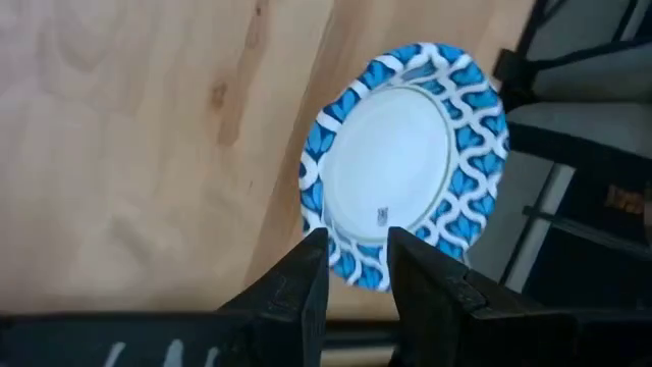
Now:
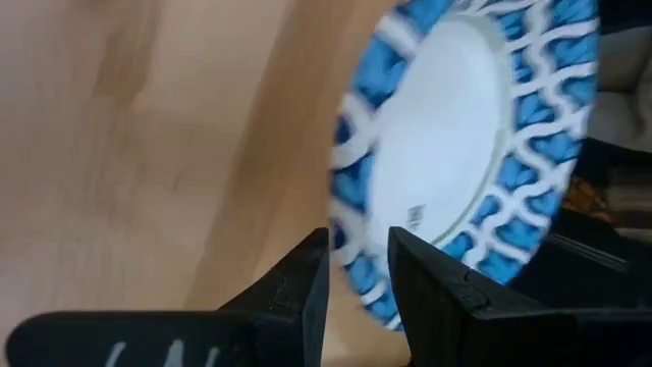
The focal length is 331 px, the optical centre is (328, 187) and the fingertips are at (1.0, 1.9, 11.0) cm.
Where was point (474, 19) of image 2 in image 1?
[407, 87]
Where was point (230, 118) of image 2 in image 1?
[276, 152]
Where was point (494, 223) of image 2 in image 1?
[446, 220]
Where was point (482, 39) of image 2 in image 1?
[420, 95]
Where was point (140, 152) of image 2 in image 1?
[233, 171]
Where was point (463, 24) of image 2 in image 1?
[401, 90]
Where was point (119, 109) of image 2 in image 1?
[226, 151]
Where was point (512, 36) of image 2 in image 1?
[437, 92]
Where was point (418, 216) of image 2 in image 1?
[384, 216]
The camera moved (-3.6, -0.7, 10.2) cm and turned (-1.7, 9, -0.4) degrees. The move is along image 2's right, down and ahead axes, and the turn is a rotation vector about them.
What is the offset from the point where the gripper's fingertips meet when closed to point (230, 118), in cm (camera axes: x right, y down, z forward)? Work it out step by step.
In image 1: (276, 152)
Lens distortion: small
With the camera's turn undone = (276, 152) rotated by (1.7, -9, 0.4) degrees = (221, 140)
Disparity in y = 140 − 118 = 22 px
Pixels from centre = 140 − 187 = -47 px
Depth = (focal length × move down − pixels from centre × move ahead) / disparity = (331 × (-0.7) − (-47) × 10.2) / 22 = (-231.7 − (-479.4)) / 22 = 247.7 / 22 = 11.3 cm
Right of the camera = (x − centre x) × depth / focal length = (230 − 328) × 11.3 / 331 = -3.3 cm
Down from the camera = (y − centre y) × depth / focal length = (118 − 187) × 11.3 / 331 = -2.4 cm
From the fingertips = (right, down, depth) − fingertips = (-3.3, -2.4, 11.3) − (1.0, 1.9, 11.0) = (-4.3, -4.3, 0.3) cm
Would the fingertips close on that exact spot? no
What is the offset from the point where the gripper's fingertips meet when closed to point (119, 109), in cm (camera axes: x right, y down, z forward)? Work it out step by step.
In image 1: (226, 151)
Lens distortion: small
With the camera's turn undone = (226, 151) rotated by (1.7, -9, 0.4) degrees = (165, 137)
Disparity in x = 165 − 119 = 46 px
Pixels from centre = 165 − 328 = -163 px
Depth = (focal length × move right − pixels from centre × move ahead) / disparity = (331 × (-3.6) − (-163) × 10.2) / 46 = (-1191.6 − (-1662.6)) / 46 = 471 / 46 = 10.2 cm
Right of the camera = (x − centre x) × depth / focal length = (119 − 328) × 10.2 / 331 = -6.4 cm
Down from the camera = (y − centre y) × depth / focal length = (109 − 187) × 10.2 / 331 = -2.4 cm
From the fingertips = (right, down, depth) − fingertips = (-6.4, -2.4, 10.2) − (1.0, 1.9, 11.0) = (-7.4, -4.3, -0.8) cm
Would the fingertips close on that exact spot? no
